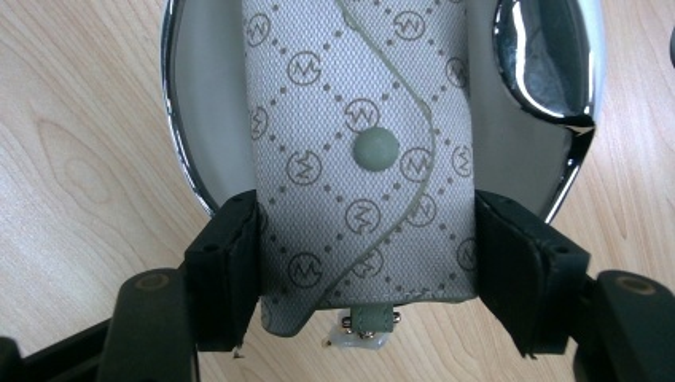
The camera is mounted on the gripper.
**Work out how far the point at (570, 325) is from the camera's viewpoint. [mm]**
68 mm or so.

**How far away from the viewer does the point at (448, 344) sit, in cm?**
Maybe 24.1 cm.

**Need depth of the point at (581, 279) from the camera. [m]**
0.066 m.

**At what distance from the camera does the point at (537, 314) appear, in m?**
It's about 0.068 m away.

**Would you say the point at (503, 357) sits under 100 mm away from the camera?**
No.

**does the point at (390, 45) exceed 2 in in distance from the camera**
Yes.

